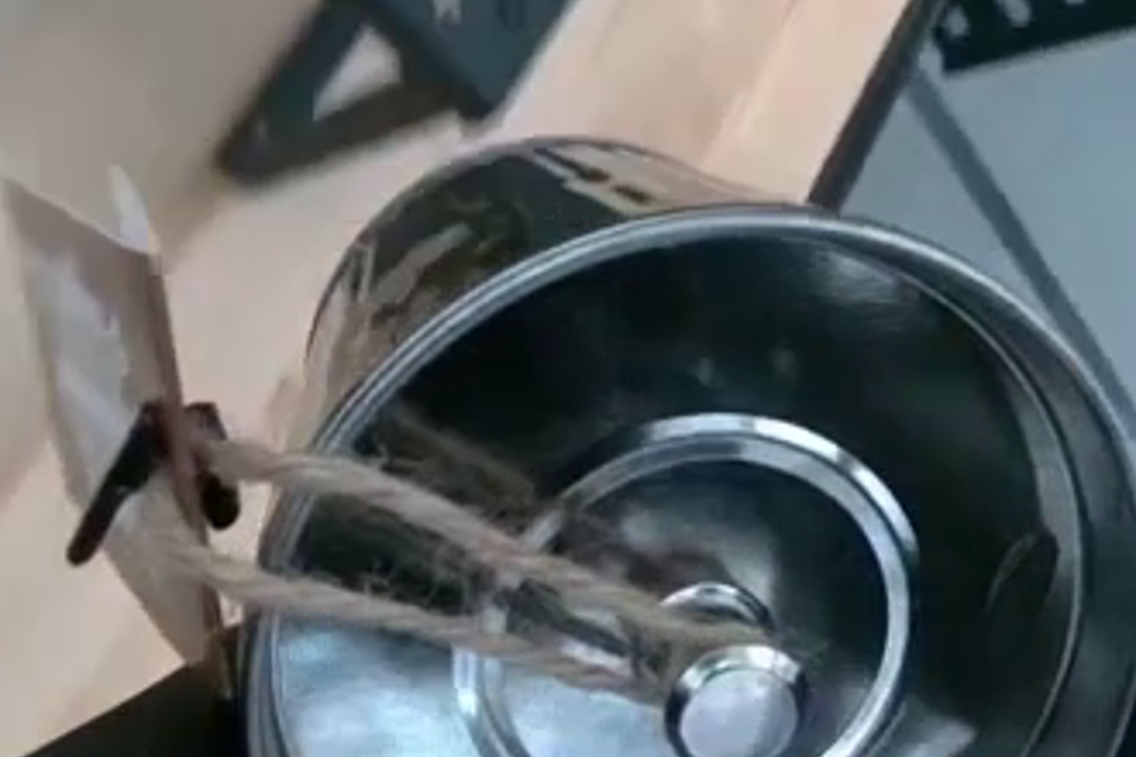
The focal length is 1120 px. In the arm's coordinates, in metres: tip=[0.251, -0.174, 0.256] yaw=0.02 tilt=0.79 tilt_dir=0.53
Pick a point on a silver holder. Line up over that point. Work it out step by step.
Silver holder: at (690, 607)
Going straight down, the gripper lands at: (701, 686)
Offset right in the image: about -0.012 m
Offset up in the image: about 0.009 m
Image right, in the arm's axes = (cos(yaw), sin(yaw)) = (cos(0.02), sin(0.02)) = (1.000, 0.020)
Image up, in the arm's axes = (-sin(yaw), cos(yaw)) = (-0.020, 1.000)
Move = offset right * image right + offset up * image up = -0.012 * (1.000, 0.020) + 0.009 * (-0.020, 1.000) = (-0.012, 0.009) m
Goal = tip + move = (0.251, -0.174) + (-0.012, 0.009) = (0.239, -0.165) m
Length of the move = sqrt((-0.012)^2 + 0.009^2) = 0.015 m
Lined up before moving (within 0.02 m)? 0.015 < 0.02, so yes
